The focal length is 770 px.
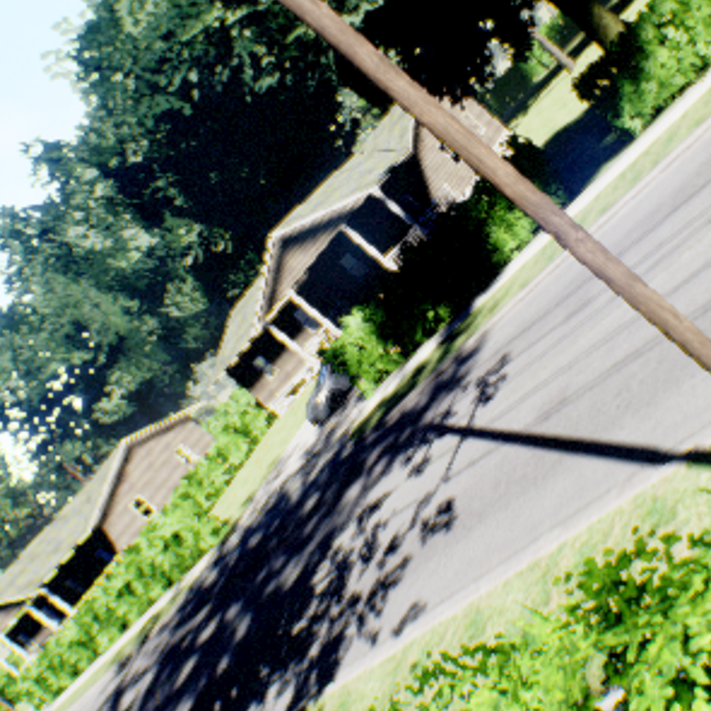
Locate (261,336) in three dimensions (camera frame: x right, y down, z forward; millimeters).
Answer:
(-5333, -1502, 47022)

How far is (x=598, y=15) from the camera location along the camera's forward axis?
1769 centimetres

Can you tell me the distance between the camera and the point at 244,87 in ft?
51.2

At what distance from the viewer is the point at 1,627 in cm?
5400

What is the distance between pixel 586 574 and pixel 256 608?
54.0 ft

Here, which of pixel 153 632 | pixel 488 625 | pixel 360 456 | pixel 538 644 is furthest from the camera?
pixel 153 632

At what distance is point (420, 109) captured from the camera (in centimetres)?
473

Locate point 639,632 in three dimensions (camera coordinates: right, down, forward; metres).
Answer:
(1.16, 1.09, 3.22)

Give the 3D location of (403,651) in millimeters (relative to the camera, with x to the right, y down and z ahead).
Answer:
(648, 3434, 9973)

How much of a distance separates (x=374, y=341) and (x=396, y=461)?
7.64m

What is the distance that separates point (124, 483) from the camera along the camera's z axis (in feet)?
182

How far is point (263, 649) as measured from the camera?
16147 mm

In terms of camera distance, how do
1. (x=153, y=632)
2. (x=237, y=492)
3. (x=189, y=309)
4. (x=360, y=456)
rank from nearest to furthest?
1. (x=360, y=456)
2. (x=153, y=632)
3. (x=237, y=492)
4. (x=189, y=309)

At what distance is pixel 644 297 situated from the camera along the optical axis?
4916 millimetres

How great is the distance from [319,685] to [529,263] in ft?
33.8

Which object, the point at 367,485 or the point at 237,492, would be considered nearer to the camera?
the point at 367,485

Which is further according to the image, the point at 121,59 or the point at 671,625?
the point at 121,59

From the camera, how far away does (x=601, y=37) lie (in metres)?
18.0

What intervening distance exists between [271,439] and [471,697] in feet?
136

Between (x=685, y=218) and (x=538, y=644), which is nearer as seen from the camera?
(x=538, y=644)

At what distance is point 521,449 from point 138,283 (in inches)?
2897

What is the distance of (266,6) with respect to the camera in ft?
46.1

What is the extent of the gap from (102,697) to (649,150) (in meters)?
26.8
